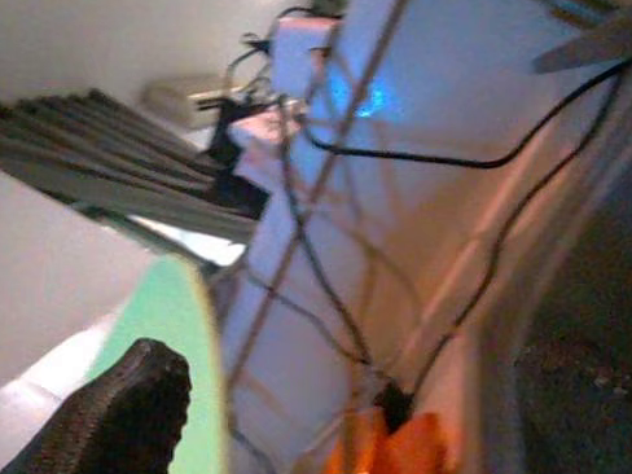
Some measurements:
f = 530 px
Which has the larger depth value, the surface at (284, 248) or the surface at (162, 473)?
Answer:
The surface at (284, 248)
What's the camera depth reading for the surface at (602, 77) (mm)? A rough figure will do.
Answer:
409 mm
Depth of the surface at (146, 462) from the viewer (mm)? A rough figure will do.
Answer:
77 mm
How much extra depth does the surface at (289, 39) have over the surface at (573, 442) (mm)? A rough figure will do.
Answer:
395 mm
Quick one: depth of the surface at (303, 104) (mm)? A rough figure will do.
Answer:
509 mm
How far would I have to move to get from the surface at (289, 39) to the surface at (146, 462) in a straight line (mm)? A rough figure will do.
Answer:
450 mm
